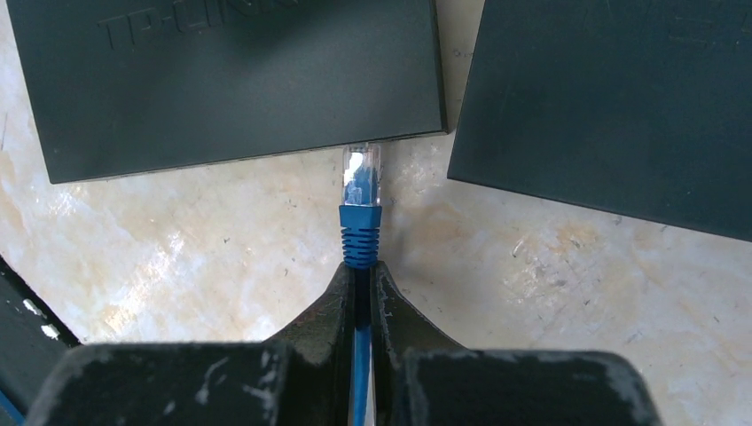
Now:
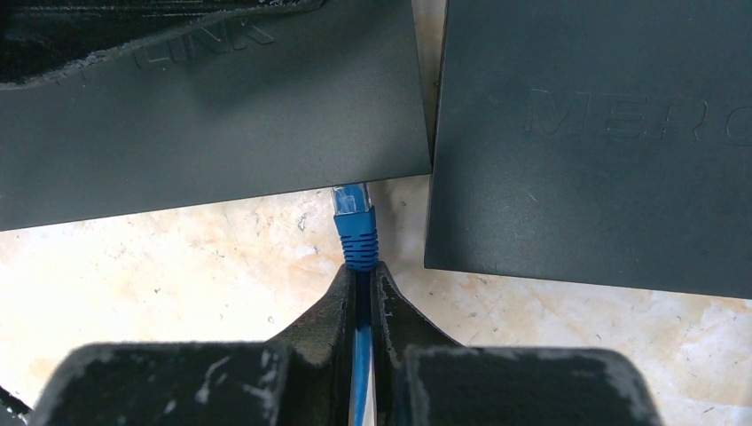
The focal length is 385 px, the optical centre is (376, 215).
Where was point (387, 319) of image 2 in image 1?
on the gripper
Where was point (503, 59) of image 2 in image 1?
out of view
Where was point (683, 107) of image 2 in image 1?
out of view
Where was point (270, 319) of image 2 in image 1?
hidden
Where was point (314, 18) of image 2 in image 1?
moved
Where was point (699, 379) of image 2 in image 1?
out of view
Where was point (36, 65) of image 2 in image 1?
moved
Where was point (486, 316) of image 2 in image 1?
[577, 285]
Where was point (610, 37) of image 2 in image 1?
out of view
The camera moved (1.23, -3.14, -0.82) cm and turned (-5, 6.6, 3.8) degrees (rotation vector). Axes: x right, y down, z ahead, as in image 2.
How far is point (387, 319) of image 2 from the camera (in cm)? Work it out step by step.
In image 1: it moves with the camera, so can't triangulate
Depth ≈ 8.8 cm
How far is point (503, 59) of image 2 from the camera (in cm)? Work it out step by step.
In image 1: out of view, so can't triangulate
Depth ≈ 10.5 cm
